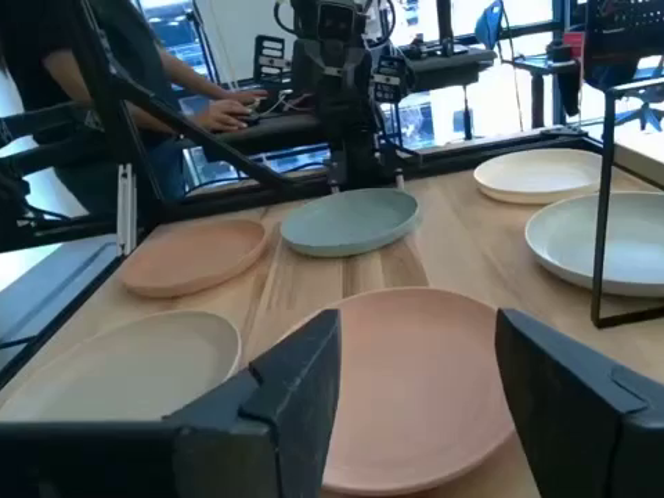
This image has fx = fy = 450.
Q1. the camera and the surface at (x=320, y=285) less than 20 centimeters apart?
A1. Nope.

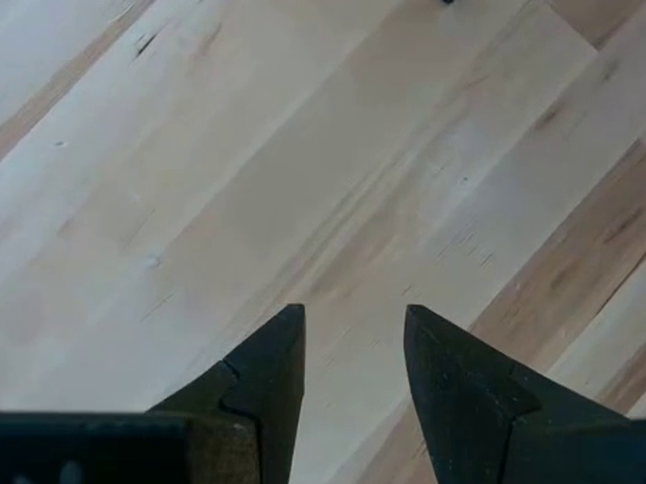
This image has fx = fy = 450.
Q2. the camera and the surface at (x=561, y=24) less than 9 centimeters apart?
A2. Nope.

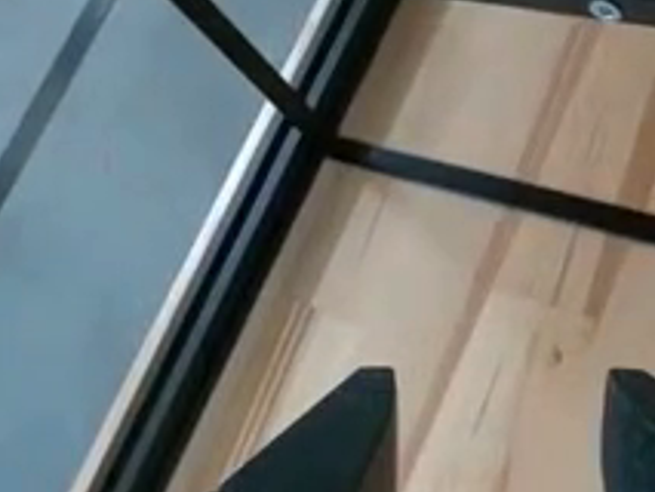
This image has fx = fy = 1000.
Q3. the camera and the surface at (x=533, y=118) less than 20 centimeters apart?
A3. Nope.

